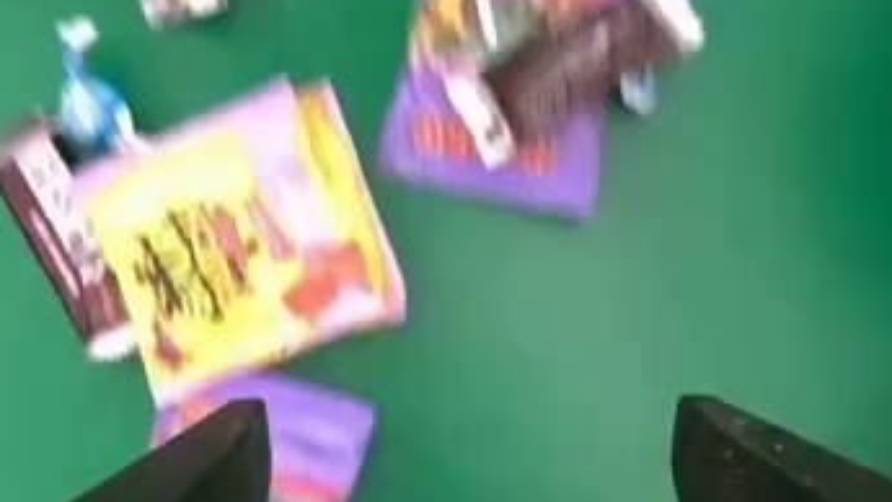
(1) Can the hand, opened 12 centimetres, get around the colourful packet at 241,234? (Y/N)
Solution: Y
